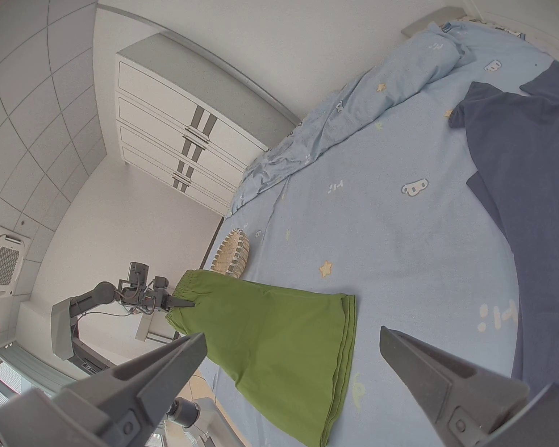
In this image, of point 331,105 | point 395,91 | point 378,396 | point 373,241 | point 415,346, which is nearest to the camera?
point 415,346

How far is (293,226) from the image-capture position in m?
0.575

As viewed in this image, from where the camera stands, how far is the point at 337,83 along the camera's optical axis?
1292 mm

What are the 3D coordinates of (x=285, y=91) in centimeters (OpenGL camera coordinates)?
(4.5, 116.9, -149.6)

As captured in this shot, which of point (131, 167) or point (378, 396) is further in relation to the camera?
point (131, 167)

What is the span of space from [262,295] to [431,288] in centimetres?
36.9

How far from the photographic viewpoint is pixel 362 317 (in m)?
0.254

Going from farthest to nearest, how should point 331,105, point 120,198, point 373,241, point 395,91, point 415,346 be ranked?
point 120,198
point 331,105
point 395,91
point 373,241
point 415,346

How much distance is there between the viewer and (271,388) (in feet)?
0.914

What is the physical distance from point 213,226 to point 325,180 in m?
3.610

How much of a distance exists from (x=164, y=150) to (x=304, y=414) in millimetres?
2327

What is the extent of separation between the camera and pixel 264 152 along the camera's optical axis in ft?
4.780

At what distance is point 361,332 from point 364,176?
34.5 cm

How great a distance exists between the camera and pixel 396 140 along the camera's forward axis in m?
0.391

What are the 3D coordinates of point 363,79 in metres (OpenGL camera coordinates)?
(0.306, 0.551, -0.577)

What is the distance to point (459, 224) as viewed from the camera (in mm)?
201

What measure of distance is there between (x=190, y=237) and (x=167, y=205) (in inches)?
30.40

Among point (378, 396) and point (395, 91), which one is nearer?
point (378, 396)

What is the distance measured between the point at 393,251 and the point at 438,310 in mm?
119

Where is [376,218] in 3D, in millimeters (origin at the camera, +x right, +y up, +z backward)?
(186, 11, -336)

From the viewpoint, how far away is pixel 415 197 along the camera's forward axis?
28.5 cm

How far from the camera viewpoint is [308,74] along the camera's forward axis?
1.302m

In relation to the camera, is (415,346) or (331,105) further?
(331,105)
